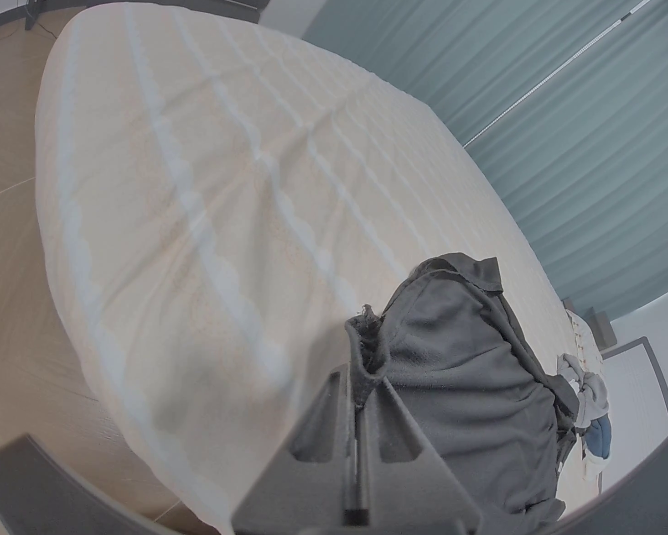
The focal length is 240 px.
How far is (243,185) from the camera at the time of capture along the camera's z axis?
16.7cm

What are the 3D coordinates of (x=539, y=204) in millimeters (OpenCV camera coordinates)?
(1271, -370, 1116)

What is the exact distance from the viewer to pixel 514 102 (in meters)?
0.94

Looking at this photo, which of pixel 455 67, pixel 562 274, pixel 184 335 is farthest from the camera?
pixel 562 274

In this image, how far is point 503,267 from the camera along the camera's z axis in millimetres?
463

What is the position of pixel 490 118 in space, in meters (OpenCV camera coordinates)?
(0.933, -0.887, 1.073)

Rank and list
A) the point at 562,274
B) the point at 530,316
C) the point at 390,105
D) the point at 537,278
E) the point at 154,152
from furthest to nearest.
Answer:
the point at 562,274 > the point at 537,278 > the point at 390,105 > the point at 530,316 > the point at 154,152

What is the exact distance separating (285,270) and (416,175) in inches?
12.96

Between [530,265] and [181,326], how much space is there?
1.06 meters

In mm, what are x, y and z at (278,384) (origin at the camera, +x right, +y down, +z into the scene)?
(-32, 66, 126)

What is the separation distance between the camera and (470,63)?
971 mm

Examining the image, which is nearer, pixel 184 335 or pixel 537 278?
pixel 184 335

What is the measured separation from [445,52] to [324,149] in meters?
1.57

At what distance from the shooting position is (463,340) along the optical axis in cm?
22.0

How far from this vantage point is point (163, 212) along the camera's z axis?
0.12m

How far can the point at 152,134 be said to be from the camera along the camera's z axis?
0.437 ft

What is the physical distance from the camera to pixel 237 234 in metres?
0.15

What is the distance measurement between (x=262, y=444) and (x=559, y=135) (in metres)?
1.74

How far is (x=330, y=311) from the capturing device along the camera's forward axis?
167 mm

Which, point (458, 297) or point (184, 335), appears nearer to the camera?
point (184, 335)

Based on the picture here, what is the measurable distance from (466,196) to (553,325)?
1.910ft

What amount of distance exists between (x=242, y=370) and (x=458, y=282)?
0.846ft

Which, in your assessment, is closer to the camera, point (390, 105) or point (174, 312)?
point (174, 312)
